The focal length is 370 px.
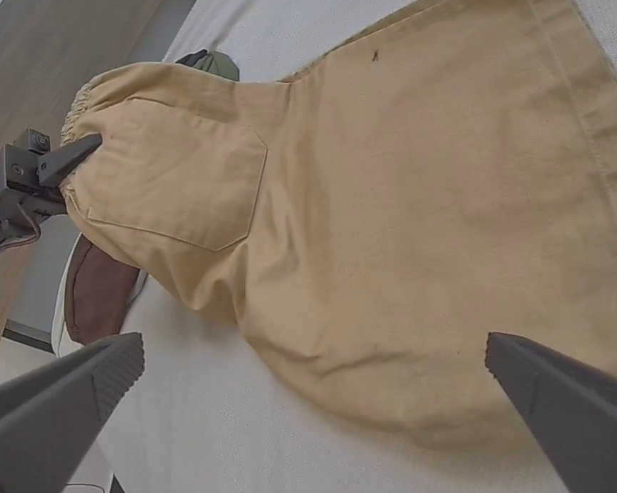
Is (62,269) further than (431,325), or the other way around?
(62,269)

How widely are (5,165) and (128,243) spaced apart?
0.464ft

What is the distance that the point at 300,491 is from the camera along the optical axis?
0.650 feet

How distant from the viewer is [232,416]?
0.258 metres

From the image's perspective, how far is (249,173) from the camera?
0.974 feet

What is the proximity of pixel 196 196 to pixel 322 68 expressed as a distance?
151 mm

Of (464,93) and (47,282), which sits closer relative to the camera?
(464,93)

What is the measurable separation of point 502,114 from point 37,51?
1093 mm

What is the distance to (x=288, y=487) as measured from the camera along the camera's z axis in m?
0.205

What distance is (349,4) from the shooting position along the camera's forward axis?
0.314m

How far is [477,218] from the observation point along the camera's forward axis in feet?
0.565

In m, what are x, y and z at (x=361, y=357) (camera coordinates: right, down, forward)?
(0.027, 0.058, 0.193)

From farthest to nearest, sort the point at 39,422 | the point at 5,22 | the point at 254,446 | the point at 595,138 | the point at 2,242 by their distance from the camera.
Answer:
the point at 5,22 → the point at 2,242 → the point at 254,446 → the point at 595,138 → the point at 39,422

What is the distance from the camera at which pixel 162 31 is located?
3.182 feet

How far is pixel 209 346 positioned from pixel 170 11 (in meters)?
1.117

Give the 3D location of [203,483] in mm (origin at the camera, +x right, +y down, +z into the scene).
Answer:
(-75, 177, 256)

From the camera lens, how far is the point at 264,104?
0.321m

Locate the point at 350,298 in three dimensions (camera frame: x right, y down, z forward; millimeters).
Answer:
(24, 30, 216)

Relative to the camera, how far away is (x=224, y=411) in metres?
0.266

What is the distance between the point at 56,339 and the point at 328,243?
80.7 centimetres

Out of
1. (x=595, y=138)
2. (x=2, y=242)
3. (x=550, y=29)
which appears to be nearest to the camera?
(x=595, y=138)

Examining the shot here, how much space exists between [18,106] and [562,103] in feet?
3.543

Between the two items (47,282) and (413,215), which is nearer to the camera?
(413,215)
